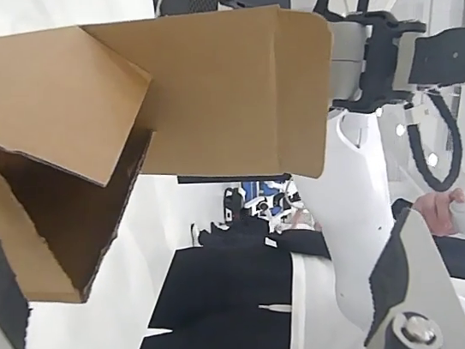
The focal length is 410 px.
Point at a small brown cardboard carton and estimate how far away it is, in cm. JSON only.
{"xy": [51, 122], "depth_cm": 12.3}
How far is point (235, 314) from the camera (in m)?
0.81
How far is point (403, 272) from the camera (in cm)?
9.6
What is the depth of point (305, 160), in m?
0.18
